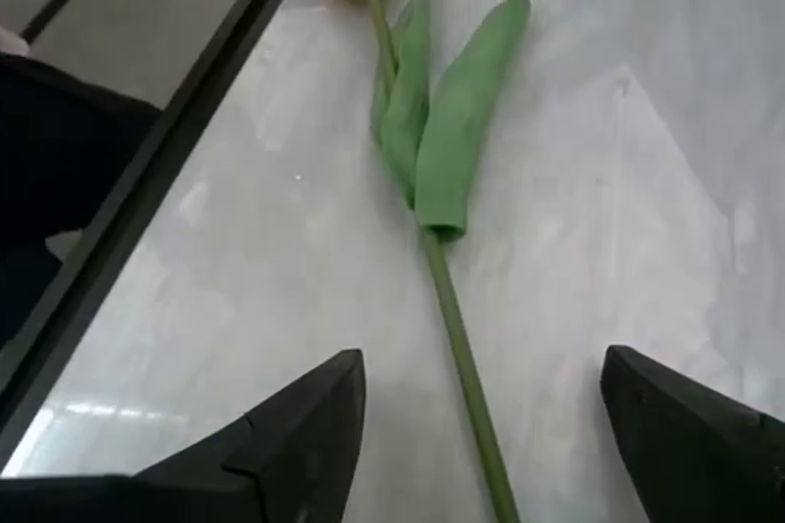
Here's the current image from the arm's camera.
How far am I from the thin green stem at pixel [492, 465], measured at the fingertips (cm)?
2.0cm.
